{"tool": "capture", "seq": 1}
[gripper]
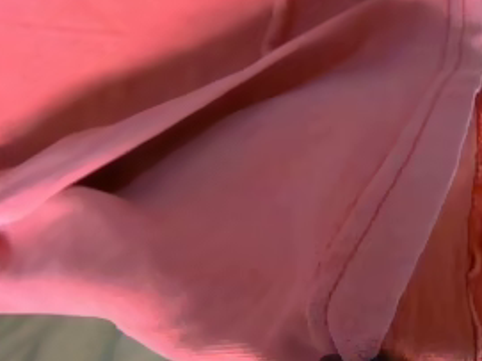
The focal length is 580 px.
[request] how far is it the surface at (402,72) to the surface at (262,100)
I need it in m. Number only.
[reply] 0.069
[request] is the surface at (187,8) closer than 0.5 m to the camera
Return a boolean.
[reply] true
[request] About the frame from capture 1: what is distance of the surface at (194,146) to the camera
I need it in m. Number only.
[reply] 0.276
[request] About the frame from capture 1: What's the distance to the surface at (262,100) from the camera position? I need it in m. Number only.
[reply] 0.265
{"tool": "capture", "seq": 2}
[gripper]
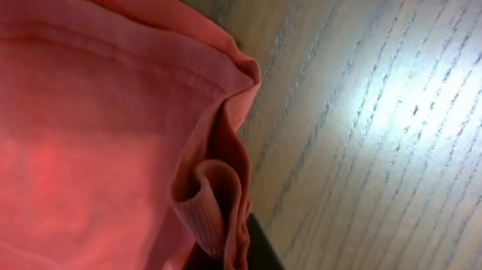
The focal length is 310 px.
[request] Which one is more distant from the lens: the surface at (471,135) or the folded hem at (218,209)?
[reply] surface at (471,135)
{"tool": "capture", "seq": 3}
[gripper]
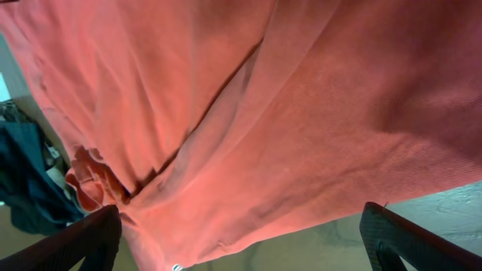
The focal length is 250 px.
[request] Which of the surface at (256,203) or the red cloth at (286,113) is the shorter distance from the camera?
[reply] red cloth at (286,113)
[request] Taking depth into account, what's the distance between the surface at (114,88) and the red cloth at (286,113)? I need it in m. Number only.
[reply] 0.182
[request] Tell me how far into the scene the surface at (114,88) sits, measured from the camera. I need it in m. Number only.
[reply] 0.239
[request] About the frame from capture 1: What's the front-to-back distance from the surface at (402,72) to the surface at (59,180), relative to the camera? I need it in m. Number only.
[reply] 0.072
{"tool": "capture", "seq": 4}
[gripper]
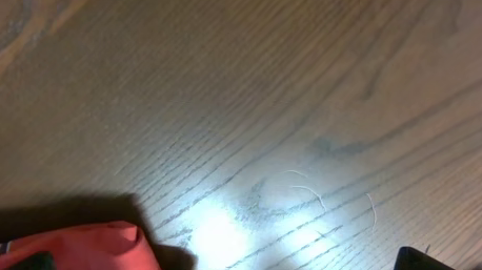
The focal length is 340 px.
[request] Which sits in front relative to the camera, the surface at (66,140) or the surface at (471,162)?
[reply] surface at (66,140)
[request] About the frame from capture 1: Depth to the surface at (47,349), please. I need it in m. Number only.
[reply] 0.350
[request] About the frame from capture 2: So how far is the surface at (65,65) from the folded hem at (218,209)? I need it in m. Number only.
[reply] 0.083
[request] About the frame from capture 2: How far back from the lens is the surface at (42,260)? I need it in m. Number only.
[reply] 0.173
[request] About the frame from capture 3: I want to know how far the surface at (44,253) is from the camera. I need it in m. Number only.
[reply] 0.060
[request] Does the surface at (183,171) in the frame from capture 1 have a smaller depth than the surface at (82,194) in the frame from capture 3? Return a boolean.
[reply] true
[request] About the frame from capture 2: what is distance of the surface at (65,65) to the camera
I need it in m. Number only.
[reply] 0.116
